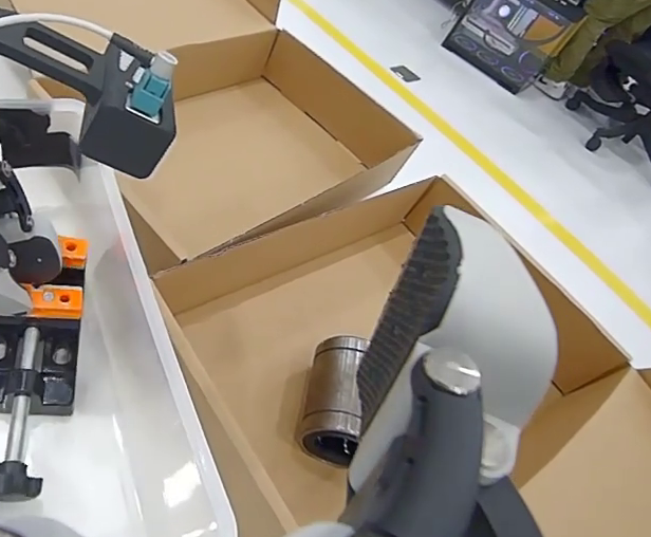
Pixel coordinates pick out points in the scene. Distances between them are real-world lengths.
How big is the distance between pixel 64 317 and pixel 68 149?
0.134m

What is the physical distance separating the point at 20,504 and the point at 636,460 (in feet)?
1.296

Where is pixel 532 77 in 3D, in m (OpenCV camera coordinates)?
(1.014, -0.961, 2.767)

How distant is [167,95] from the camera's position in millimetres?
202

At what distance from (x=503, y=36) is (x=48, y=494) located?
2991mm

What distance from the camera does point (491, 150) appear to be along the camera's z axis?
237.1 cm

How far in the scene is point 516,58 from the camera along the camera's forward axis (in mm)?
2762

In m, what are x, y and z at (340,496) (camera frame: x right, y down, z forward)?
(0.007, 0.147, 0.349)

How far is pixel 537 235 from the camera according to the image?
212.4 cm

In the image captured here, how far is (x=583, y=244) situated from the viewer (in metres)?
2.215

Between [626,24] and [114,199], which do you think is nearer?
[114,199]

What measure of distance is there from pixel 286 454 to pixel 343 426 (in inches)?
2.11

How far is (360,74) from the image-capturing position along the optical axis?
91.35 inches

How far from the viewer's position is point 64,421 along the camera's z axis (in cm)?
29.3

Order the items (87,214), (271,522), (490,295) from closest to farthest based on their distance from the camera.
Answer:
(490,295) < (271,522) < (87,214)

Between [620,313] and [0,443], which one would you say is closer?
[0,443]

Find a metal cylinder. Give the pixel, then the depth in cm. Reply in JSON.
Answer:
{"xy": [332, 399], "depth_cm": 33.5}

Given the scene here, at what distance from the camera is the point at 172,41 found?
1.540ft
